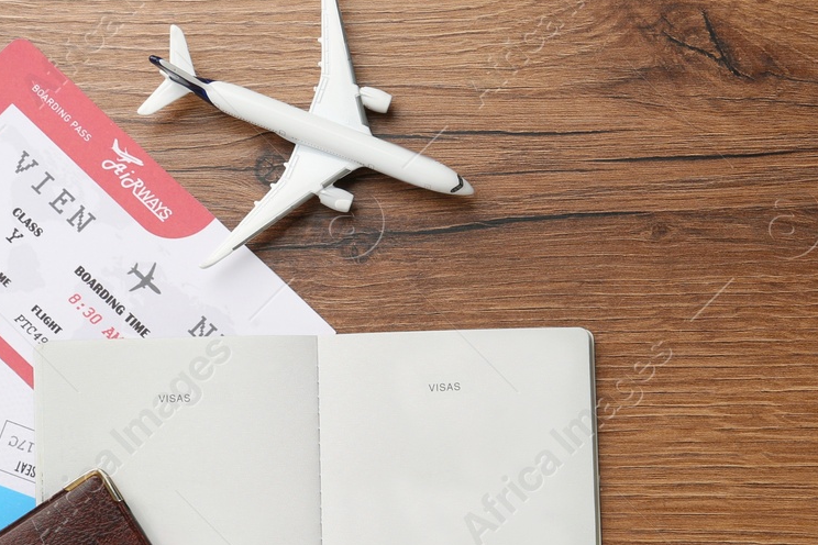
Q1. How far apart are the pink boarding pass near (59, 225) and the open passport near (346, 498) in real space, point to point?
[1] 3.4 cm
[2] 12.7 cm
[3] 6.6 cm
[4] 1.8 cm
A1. [2]

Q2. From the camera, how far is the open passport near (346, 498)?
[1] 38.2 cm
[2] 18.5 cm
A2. [1]

